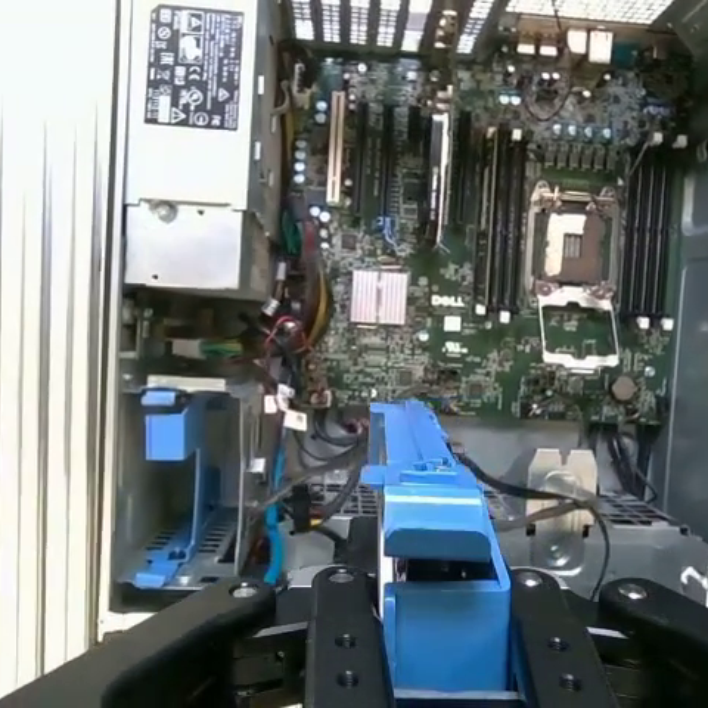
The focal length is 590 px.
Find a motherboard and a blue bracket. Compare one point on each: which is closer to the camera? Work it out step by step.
Motherboard: at (490, 207), depth: about 47.6 cm
Blue bracket: at (437, 519), depth: about 10.9 cm
Depths: 10.9 < 47.6
Closer to the camera: blue bracket
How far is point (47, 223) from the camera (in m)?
0.488
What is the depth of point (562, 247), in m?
0.483
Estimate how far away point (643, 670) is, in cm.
10.7
